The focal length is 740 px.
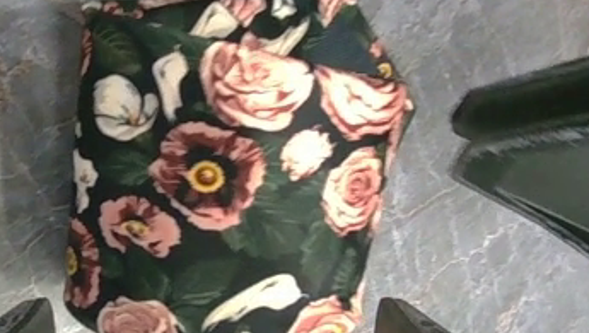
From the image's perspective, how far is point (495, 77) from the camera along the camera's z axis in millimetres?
316

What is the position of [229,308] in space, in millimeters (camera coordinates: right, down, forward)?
(-15, 32, 161)

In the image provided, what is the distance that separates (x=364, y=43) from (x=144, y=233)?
0.217 feet

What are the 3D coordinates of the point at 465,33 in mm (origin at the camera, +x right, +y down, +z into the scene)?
(65, -51, 299)

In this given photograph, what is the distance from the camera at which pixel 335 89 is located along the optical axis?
16.0 cm

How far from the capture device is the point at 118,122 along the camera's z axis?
15.7 cm

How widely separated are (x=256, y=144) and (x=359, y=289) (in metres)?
0.052

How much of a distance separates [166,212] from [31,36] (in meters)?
0.059

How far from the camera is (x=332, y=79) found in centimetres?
15.9

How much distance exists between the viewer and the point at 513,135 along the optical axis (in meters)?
0.197

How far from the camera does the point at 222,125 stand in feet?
0.510

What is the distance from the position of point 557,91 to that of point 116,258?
12.7cm

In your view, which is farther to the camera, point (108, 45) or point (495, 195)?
point (495, 195)

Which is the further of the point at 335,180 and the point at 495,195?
the point at 495,195

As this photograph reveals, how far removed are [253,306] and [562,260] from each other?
0.240 metres

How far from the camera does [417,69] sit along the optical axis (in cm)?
28.0

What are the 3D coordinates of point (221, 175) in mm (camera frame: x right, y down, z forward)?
(-16, 2, 157)

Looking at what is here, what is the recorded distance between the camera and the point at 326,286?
0.173 metres

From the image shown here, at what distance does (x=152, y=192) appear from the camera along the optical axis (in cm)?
15.8

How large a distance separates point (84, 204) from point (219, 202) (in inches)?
1.24
